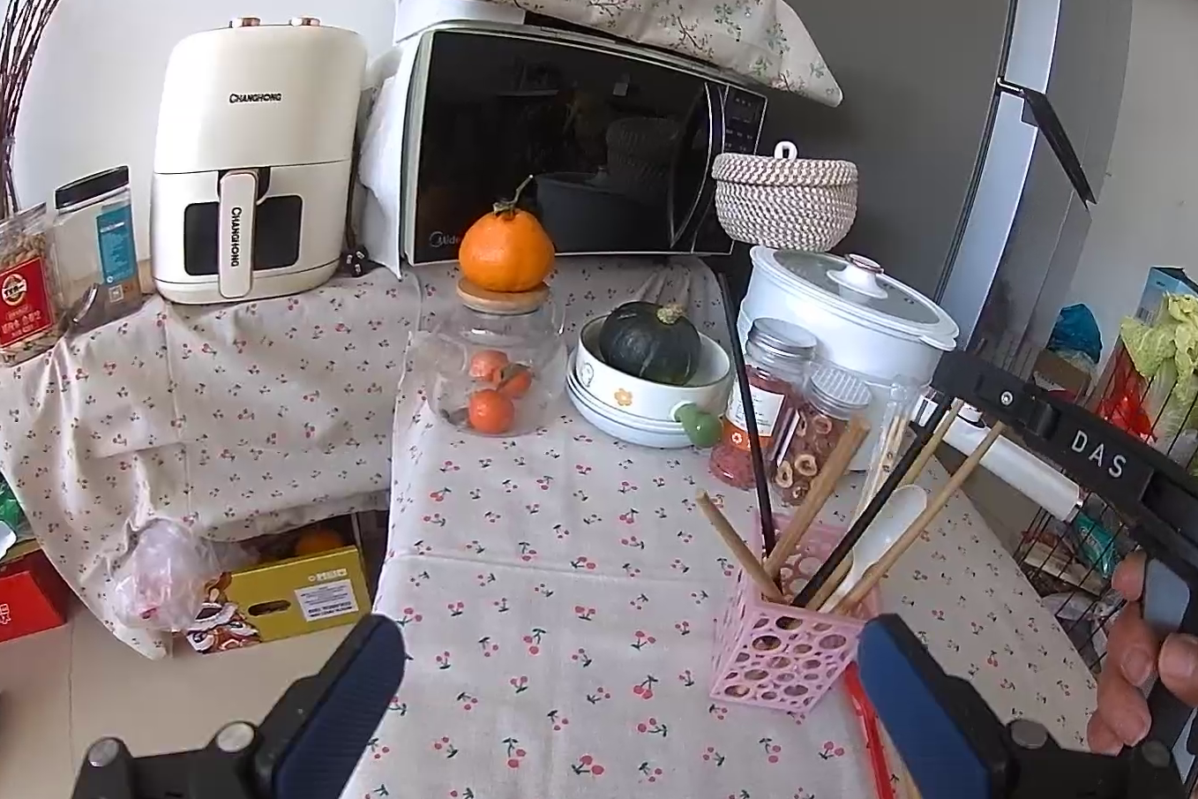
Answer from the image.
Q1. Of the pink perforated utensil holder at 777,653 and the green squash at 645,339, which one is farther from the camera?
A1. the green squash

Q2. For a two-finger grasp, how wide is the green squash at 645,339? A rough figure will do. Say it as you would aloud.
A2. ninety-six millimetres

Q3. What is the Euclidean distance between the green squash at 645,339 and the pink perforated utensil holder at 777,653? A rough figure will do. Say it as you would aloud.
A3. three hundred four millimetres

